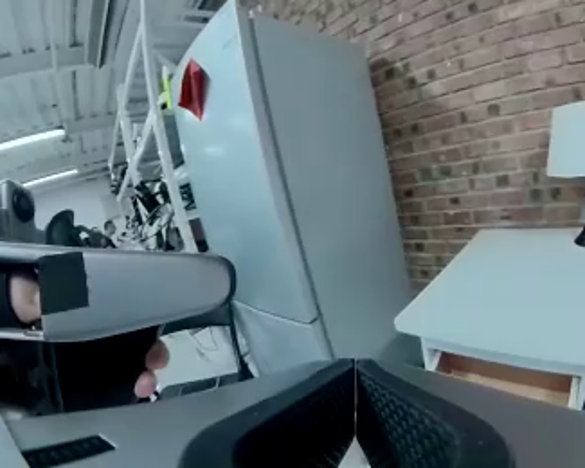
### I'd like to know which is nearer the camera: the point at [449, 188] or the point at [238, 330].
point at [449, 188]

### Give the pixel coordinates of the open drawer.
[512, 378]

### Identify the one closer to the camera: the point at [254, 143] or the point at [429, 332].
point at [429, 332]

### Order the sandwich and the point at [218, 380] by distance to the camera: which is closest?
can't see any sandwich

